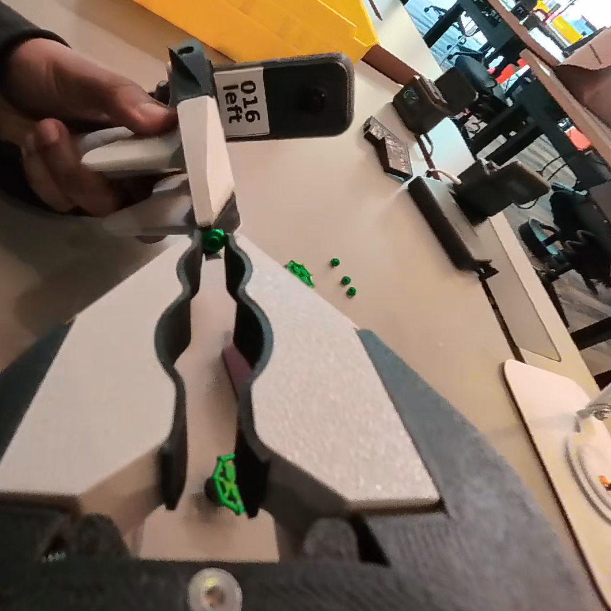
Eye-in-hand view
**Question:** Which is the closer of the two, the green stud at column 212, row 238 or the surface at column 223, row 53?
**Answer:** the green stud at column 212, row 238

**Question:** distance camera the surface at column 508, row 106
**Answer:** 109.2 in

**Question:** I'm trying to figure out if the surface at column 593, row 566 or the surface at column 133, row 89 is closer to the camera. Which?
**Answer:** the surface at column 133, row 89

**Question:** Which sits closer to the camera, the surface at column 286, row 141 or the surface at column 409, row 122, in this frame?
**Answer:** the surface at column 286, row 141

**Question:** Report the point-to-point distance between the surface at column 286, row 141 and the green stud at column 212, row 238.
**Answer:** 14.8 in

